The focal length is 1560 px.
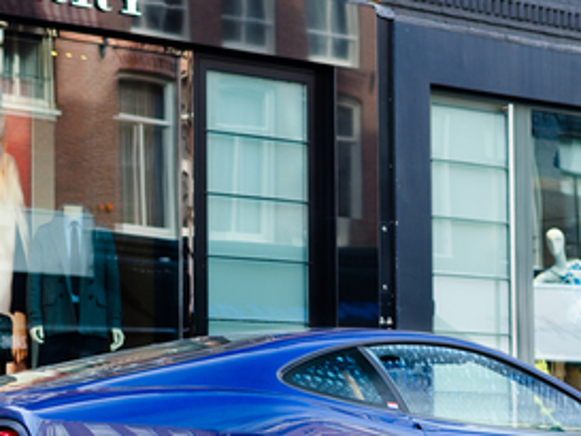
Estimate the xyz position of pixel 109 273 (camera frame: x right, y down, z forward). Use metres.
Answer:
(-1.31, 0.40, 11.32)

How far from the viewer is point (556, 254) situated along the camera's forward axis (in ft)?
44.9

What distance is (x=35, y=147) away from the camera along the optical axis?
439 inches

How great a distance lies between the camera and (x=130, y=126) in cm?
1161

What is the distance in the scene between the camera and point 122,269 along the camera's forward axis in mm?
11383

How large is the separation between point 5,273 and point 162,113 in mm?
1787

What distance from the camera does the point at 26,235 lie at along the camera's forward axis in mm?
11006

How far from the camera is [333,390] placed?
588 centimetres

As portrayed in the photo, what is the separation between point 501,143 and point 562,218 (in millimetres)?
939

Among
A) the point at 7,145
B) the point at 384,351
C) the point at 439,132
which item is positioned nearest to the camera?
the point at 384,351

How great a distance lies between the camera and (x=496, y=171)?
44.0 feet

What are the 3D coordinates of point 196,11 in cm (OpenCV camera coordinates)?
(-70, -153, 1169)

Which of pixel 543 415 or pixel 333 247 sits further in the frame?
pixel 333 247

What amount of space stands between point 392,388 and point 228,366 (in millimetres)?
737

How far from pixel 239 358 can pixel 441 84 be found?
7.49m

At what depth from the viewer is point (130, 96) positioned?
456 inches

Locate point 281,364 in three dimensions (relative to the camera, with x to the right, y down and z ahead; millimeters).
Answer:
(-32, 548, 5808)

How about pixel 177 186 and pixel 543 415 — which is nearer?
pixel 543 415

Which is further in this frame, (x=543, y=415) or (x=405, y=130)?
(x=405, y=130)

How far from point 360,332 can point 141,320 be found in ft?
17.7

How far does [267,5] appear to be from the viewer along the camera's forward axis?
1206cm

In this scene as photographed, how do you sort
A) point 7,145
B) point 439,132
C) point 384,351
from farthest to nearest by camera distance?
point 439,132 > point 7,145 > point 384,351

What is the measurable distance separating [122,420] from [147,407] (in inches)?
5.0
